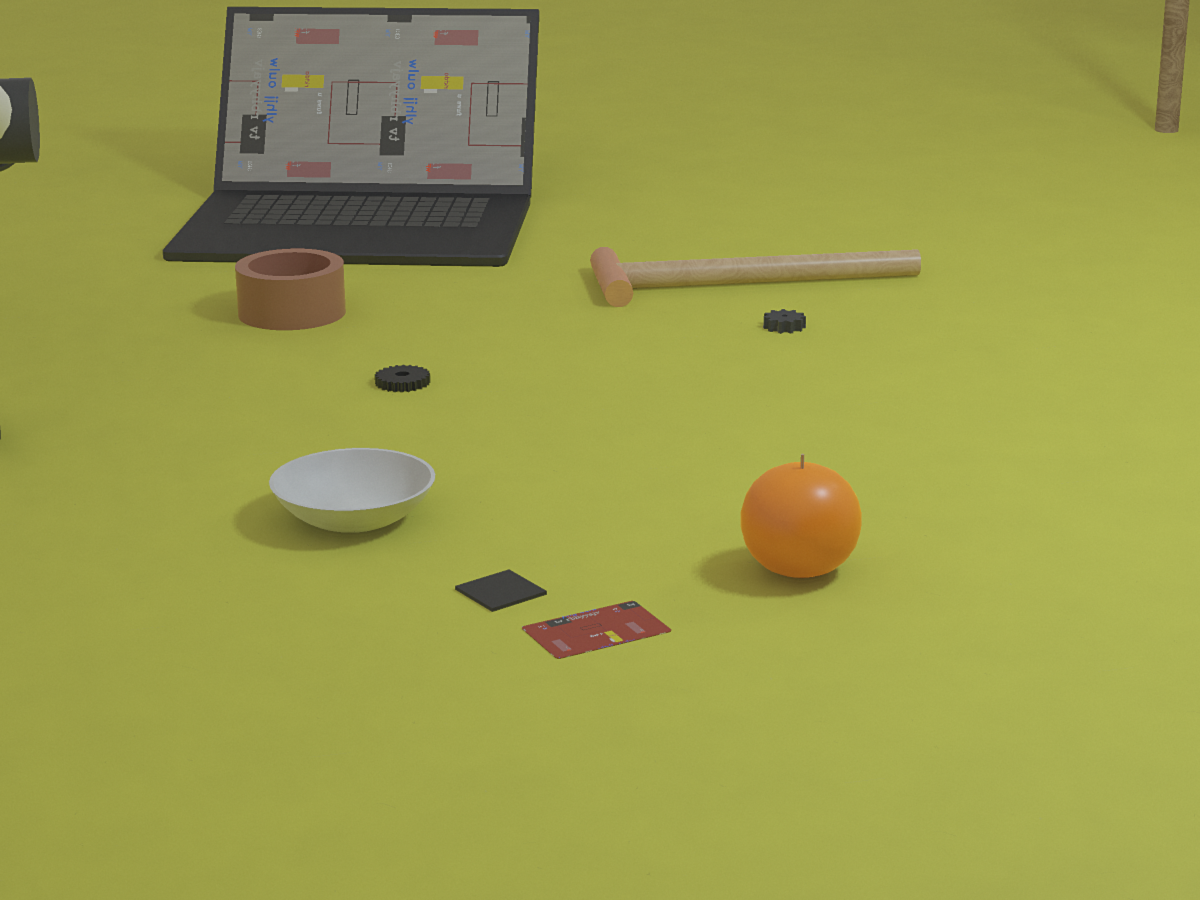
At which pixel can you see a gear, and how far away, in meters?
[784,321], 2.113 meters

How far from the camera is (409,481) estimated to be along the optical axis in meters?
1.75

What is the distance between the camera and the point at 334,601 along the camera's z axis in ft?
5.22

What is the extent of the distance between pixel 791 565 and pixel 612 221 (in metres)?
0.93

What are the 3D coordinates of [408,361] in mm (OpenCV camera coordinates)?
(-168, -78, 2049)

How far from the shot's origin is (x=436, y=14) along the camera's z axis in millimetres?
2569

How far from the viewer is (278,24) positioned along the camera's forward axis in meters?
2.58

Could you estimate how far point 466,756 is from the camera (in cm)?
138.8

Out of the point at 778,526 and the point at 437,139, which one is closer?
the point at 778,526

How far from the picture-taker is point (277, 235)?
7.797 feet

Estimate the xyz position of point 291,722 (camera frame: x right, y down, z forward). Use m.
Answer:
(-0.189, 0.167, 1.429)

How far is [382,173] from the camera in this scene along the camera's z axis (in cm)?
253.4

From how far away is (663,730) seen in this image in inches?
55.76

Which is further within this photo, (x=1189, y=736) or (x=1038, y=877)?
(x=1189, y=736)

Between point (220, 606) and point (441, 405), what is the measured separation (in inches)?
16.08

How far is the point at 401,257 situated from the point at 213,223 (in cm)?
23.4

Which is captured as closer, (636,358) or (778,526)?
(778,526)

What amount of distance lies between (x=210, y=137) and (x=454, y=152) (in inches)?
16.63
